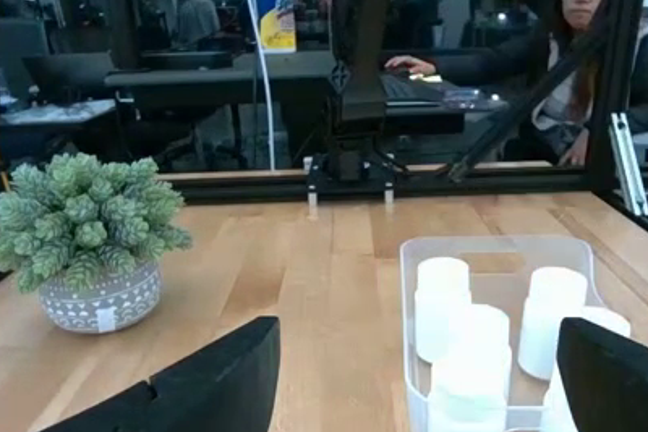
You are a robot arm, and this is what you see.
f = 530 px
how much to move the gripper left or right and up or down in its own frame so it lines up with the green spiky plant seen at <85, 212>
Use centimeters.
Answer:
Left 22.5 centimeters / down 4.8 centimeters
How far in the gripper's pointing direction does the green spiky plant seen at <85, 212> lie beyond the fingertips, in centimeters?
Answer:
27.3 centimeters
